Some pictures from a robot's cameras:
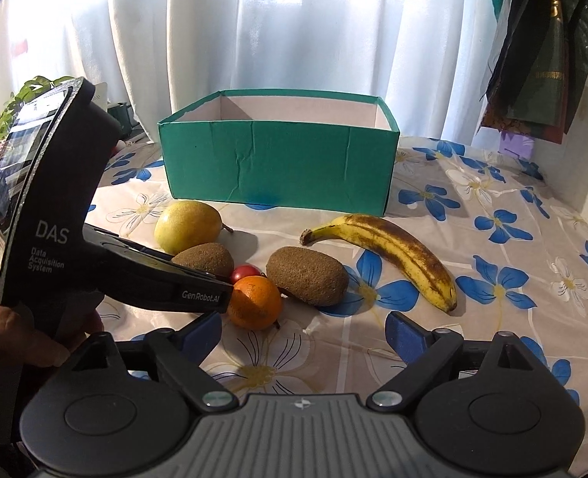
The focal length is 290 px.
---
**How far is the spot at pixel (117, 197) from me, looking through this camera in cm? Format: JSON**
{"value_cm": 38.5}

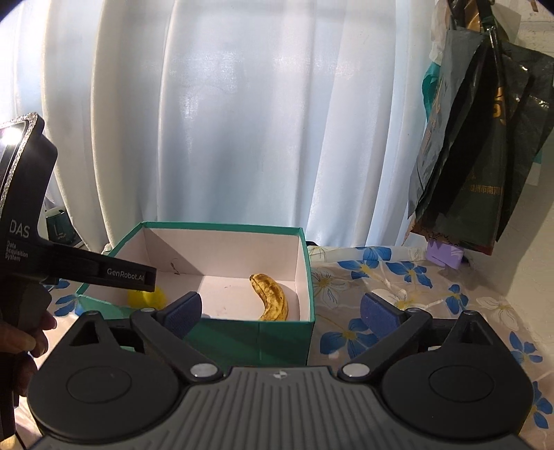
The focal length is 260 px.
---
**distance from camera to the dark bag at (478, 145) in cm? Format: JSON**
{"value_cm": 26.5}

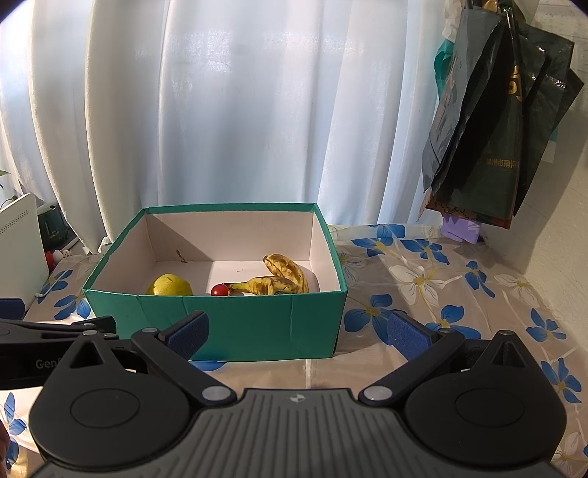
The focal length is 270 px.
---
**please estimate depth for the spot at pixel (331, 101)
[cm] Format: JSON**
{"value_cm": 48.3}

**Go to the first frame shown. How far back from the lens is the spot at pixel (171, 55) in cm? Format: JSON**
{"value_cm": 47.0}

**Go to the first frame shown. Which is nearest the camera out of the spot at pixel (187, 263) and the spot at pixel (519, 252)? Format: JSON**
{"value": "spot at pixel (187, 263)"}

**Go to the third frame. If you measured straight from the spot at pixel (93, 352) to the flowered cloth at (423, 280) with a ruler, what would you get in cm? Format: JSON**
{"value_cm": 47.6}

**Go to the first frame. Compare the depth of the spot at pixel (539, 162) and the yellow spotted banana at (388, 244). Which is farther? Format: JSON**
{"value": "spot at pixel (539, 162)"}

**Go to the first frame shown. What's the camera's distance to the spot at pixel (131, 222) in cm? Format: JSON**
{"value_cm": 33.6}

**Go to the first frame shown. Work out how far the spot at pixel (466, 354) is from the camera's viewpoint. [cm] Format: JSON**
{"value_cm": 7.7}

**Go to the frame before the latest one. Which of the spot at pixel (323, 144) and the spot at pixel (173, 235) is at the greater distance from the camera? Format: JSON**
{"value": "spot at pixel (323, 144)"}

